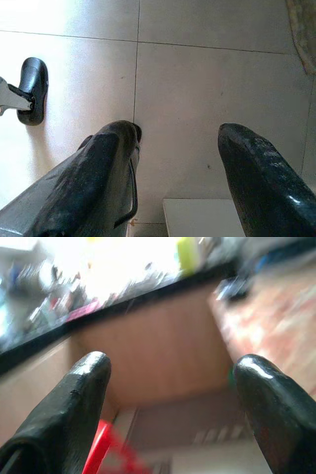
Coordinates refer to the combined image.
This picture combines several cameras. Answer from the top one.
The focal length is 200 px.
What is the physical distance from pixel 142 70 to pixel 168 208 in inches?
16.73

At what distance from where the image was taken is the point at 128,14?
0.595 meters

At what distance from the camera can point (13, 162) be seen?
1.986 feet

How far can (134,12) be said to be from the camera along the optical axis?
596 mm

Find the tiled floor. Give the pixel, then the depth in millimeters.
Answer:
(197, 89), 617 millimeters

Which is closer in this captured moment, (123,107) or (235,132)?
(235,132)

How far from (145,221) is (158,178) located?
0.502 ft

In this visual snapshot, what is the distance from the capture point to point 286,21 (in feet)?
2.060

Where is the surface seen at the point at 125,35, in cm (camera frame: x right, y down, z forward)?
(-9.7, -23.6, 58.7)

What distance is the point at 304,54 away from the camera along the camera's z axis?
652 millimetres

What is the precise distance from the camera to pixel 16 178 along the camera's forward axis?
61.4cm

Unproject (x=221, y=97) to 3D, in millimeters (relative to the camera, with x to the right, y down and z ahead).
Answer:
(198, -59, 627)

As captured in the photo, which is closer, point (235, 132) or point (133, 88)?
point (235, 132)

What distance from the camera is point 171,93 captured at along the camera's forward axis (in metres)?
0.613

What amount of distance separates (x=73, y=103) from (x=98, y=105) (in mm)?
75

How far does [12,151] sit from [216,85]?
0.649 m

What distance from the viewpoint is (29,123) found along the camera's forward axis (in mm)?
581
